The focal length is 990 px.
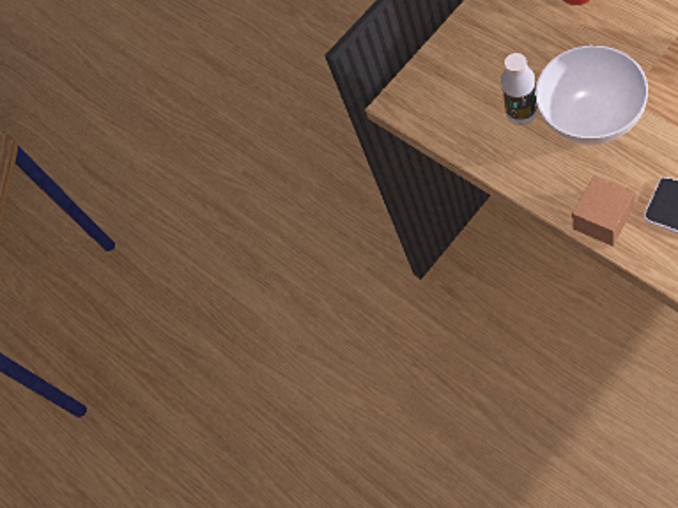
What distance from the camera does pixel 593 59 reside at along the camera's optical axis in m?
1.397

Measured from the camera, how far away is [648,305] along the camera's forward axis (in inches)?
76.56

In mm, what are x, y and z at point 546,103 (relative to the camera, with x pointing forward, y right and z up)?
(1397, 298, 216)

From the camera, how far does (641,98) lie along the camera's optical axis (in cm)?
135.4

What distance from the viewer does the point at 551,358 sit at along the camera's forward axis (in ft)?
6.388

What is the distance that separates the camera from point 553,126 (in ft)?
4.402

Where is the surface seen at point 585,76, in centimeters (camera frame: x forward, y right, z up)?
(141.5, 36.0, 25.8)

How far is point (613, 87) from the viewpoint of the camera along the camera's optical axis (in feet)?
4.604

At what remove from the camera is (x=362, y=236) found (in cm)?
216.1

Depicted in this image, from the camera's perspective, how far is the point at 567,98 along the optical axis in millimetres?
1420

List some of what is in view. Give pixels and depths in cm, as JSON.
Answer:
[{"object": "bottle", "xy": [519, 91], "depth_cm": 134.9}]
